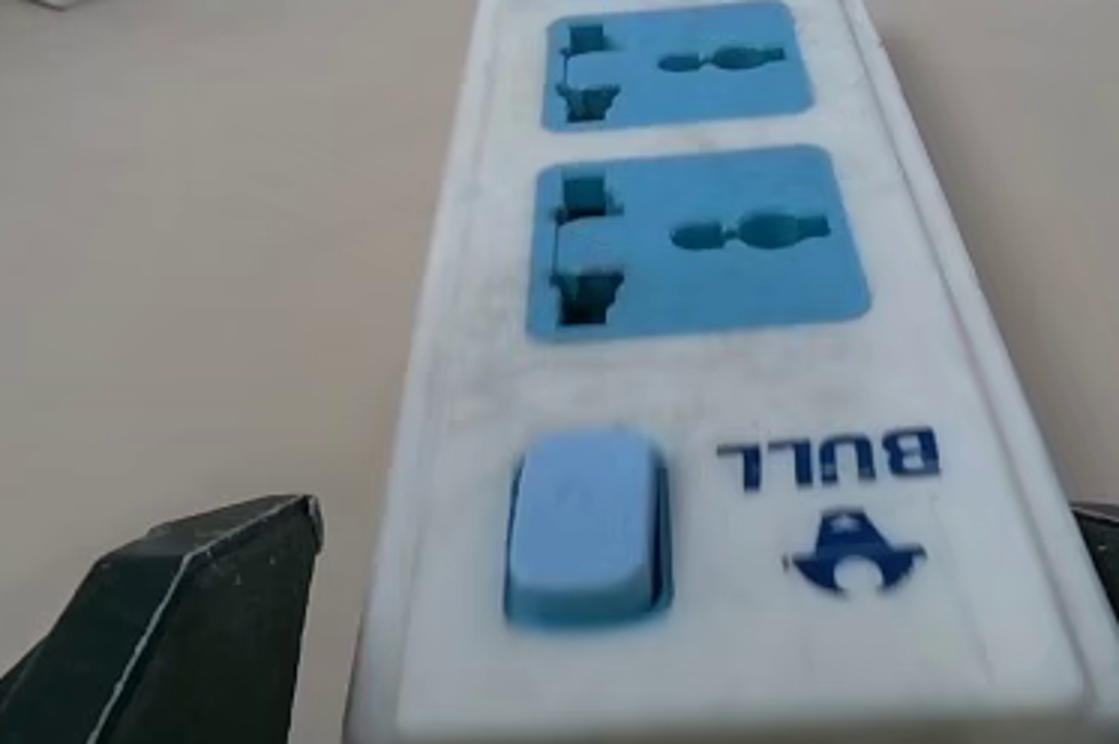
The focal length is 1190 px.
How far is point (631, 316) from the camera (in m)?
0.110
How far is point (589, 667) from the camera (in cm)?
8.2
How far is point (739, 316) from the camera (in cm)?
10.9
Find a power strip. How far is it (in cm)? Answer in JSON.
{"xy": [739, 631], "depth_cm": 8.3}
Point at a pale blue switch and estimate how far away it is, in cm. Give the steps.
Pixel: (586, 508)
Edge pixels: (510, 525), (660, 530)
Span in the image = sqrt((660 - 510)**2 + (530 - 525)**2) = 150 px
Real span ~ 1.1 cm
Distance = focal length * real span / span in the image = 1190 * 1.1 / 150 = 8.7 cm
